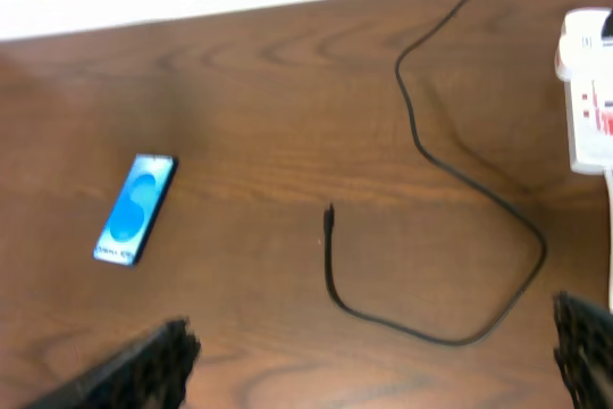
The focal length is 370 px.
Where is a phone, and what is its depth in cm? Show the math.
Pixel: (125, 234)
Edges: (113, 262), (157, 156)
Apparent size = sqrt((157 - 113)^2 + (262 - 156)^2) = 115 px
Real size ≈ 15.6 cm
Distance from the camera = focal length * real size / apparent size = 370 * 15.6 / 115 = 50.2 cm
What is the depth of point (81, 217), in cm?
53.3
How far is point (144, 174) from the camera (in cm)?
52.3
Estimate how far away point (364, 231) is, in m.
0.422
